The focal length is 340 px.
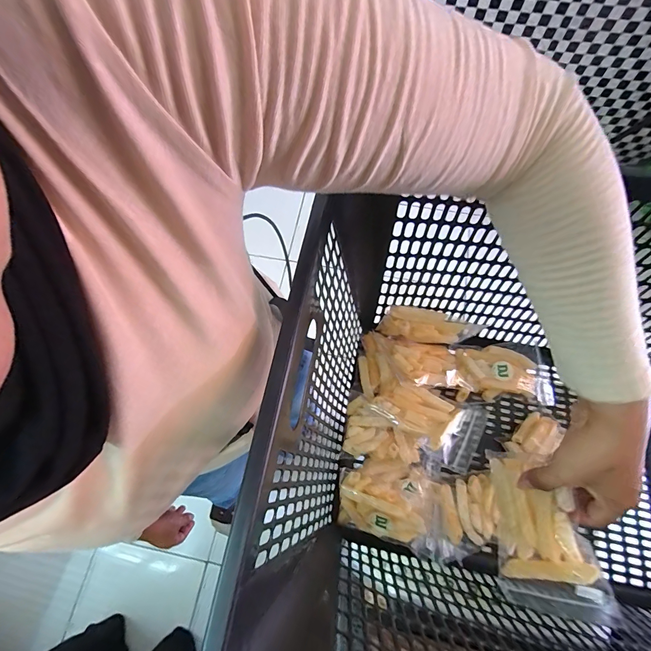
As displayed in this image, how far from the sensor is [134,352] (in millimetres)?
198

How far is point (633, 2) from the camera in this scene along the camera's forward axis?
117.4 centimetres

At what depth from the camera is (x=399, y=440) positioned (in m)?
0.479

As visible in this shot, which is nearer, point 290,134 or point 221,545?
point 290,134

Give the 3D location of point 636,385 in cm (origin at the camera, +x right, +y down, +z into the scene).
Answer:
(22.0, 4.2, 24.4)

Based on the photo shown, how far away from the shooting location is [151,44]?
0.388 ft

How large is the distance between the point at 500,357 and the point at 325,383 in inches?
11.55

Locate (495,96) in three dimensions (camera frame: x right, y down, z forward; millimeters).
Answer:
(91, -123, 184)

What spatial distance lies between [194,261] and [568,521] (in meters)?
0.383

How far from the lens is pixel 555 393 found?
530 millimetres

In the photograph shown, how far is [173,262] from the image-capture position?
0.181 metres

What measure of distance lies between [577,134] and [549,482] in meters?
0.283

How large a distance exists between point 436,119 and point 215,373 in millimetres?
205

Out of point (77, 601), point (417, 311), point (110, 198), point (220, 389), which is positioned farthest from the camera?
point (77, 601)

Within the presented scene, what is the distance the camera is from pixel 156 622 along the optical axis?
1.113m

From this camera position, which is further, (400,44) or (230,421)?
(230,421)

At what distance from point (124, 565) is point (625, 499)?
1.504 m

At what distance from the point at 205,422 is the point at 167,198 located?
0.167 m

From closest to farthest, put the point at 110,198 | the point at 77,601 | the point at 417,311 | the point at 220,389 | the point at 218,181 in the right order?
the point at 110,198 → the point at 218,181 → the point at 220,389 → the point at 417,311 → the point at 77,601

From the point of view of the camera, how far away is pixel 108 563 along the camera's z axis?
3.926 feet

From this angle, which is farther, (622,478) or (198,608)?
(198,608)

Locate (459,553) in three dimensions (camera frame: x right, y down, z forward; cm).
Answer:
(17.4, 29.5, 44.6)

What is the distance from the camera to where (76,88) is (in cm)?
11.9
